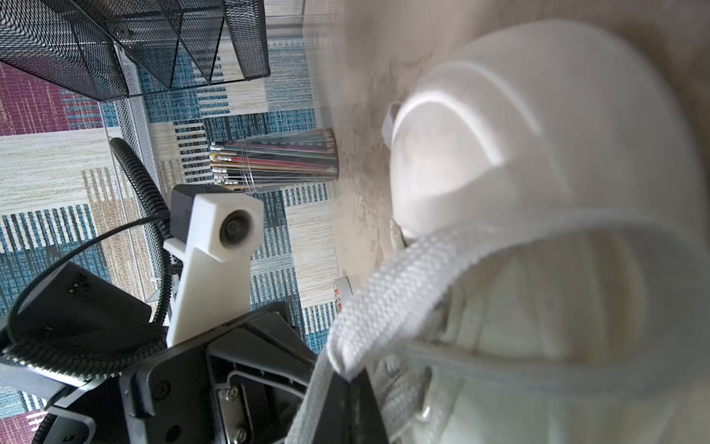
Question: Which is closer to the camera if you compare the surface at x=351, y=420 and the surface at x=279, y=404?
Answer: surface at x=351, y=420

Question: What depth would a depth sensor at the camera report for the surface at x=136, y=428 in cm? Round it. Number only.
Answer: 12

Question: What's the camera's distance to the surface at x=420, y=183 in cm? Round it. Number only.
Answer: 8

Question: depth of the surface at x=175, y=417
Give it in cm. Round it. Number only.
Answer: 13

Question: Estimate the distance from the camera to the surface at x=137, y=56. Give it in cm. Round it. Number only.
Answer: 50

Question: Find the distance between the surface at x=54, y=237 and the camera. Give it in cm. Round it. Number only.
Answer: 55

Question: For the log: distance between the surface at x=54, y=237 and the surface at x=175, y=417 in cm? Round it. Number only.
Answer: 69

